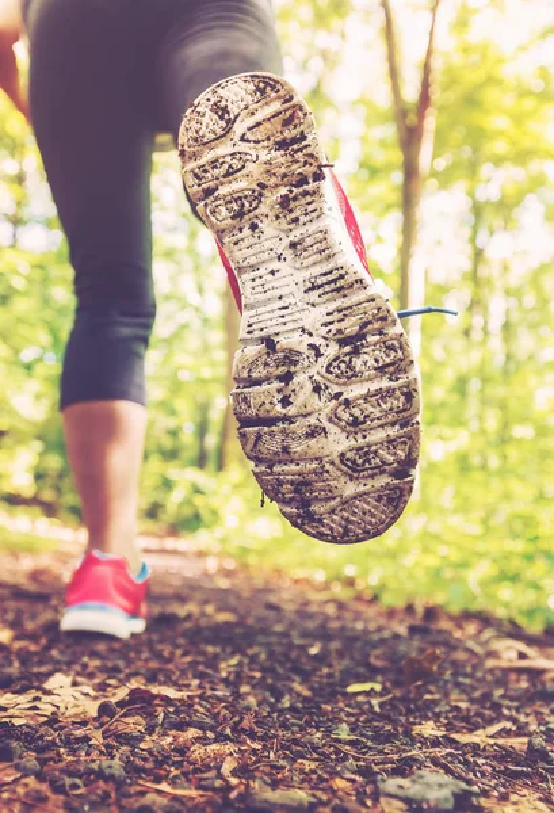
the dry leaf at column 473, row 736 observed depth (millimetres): 633
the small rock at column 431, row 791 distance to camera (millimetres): 509
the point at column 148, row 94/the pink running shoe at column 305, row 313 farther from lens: point at column 148, row 94
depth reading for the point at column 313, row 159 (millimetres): 640
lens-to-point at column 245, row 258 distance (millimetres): 640
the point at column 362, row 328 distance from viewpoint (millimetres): 611
